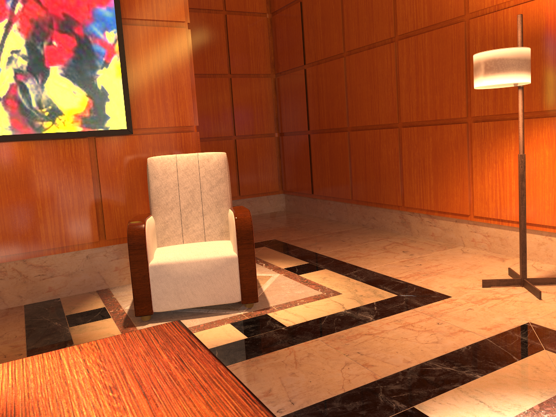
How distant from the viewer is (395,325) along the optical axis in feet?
8.40

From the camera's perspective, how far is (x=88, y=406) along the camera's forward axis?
0.95 metres

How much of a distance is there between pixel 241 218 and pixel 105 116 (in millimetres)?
1317

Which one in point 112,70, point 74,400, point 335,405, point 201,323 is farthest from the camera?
point 112,70

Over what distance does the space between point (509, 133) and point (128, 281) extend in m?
3.06

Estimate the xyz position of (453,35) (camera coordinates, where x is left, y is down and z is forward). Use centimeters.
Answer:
(-142, -125, 390)

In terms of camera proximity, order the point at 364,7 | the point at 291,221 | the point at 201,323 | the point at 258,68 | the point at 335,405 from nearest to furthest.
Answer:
the point at 335,405 < the point at 201,323 < the point at 364,7 < the point at 291,221 < the point at 258,68

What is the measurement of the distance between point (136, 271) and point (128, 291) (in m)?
0.79

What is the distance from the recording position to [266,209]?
6680 mm

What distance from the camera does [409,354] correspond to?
2.22 m

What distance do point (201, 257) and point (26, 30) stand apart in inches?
74.5

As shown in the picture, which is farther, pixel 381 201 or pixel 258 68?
pixel 258 68

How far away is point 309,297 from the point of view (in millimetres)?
3088

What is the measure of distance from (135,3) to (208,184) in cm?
148

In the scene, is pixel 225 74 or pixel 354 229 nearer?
pixel 354 229

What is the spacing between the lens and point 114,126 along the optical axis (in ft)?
11.3

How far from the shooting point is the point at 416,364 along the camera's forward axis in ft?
6.96

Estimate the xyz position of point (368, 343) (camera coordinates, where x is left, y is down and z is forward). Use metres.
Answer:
(-0.44, 0.76, 2.37)

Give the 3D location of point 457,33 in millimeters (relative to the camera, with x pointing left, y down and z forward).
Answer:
(-1442, -1252, 3866)

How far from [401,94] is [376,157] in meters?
0.71

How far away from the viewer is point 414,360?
2158mm

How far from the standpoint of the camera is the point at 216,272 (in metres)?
2.88

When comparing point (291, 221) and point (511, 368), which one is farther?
point (291, 221)
